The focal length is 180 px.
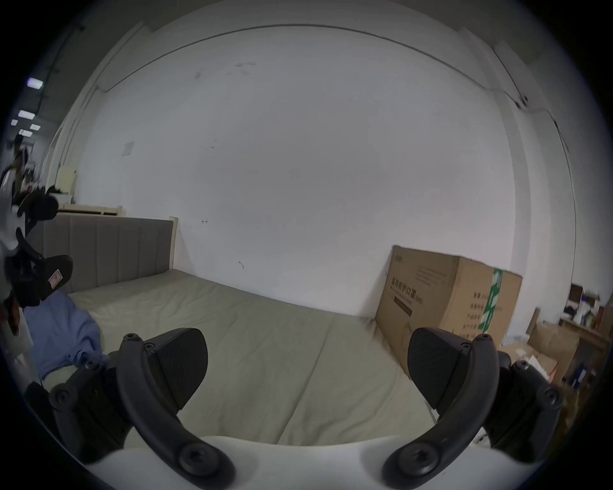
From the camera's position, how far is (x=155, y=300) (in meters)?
0.635

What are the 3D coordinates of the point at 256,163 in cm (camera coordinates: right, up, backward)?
(-32.3, 53.4, -107.7)

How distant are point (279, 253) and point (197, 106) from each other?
4.797 feet

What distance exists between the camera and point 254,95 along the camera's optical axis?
104.5 cm

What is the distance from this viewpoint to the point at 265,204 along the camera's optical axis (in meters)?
1.090

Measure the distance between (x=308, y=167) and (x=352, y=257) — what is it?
2.029 ft

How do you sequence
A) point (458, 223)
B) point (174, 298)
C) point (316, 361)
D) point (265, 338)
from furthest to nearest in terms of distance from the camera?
1. point (458, 223)
2. point (174, 298)
3. point (265, 338)
4. point (316, 361)

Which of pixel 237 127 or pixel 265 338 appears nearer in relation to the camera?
pixel 265 338

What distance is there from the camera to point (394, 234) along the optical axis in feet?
3.468

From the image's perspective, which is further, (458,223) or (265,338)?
(458,223)

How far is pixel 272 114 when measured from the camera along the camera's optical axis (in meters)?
1.050

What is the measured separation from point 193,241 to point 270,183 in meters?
0.682

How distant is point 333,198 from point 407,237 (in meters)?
0.539

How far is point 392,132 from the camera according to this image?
1009 millimetres

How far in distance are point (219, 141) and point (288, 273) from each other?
1.059 meters

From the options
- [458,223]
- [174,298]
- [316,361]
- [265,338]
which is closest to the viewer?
[316,361]

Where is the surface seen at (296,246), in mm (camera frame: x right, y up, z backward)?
(-62, -10, -1095)

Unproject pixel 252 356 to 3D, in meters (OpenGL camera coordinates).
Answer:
(-0.184, -0.381, -0.529)

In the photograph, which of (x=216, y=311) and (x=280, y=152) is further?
(x=280, y=152)

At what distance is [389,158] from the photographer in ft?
3.371

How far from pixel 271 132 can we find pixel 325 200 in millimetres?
607

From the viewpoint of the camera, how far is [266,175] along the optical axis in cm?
107.9

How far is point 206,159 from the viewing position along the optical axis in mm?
1089
